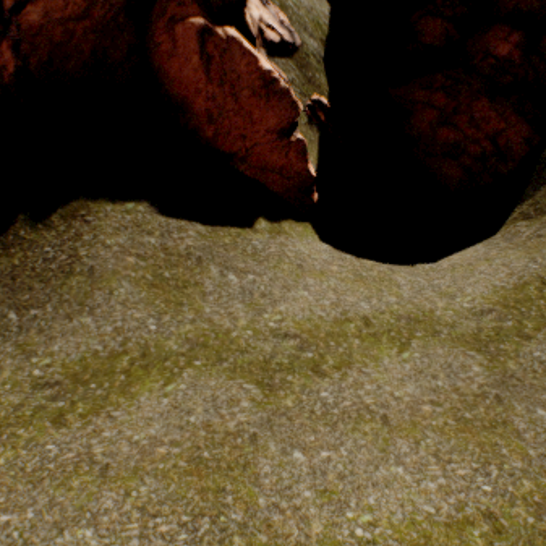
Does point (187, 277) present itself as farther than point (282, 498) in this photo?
Yes

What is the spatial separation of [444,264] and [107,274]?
580 centimetres

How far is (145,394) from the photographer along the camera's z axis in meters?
6.37

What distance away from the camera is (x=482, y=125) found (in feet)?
36.1

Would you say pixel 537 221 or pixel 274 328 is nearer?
pixel 274 328

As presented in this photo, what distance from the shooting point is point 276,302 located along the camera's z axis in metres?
7.75

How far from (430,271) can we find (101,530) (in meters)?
6.48

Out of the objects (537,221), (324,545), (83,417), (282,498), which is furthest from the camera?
(537,221)

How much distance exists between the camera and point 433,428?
5919 millimetres

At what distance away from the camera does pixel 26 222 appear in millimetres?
8518

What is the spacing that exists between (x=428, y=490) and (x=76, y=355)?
4695 millimetres

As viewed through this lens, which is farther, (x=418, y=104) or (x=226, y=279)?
(x=418, y=104)

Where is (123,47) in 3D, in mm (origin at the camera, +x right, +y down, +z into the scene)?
(-2547, -3924, 9533)

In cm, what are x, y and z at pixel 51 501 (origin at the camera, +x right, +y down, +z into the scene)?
(-209, 220, 521)

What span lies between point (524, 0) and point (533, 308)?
28.3ft

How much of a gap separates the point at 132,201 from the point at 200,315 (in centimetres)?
247

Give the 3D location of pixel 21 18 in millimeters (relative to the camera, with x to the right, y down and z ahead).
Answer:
(-3940, -4042, 8901)

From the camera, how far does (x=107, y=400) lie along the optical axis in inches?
251

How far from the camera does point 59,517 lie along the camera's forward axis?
199 inches

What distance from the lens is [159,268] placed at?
809 cm

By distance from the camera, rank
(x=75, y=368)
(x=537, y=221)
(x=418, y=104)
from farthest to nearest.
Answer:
(x=418, y=104) > (x=537, y=221) > (x=75, y=368)

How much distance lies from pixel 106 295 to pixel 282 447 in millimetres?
3587

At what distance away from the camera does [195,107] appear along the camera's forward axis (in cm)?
934
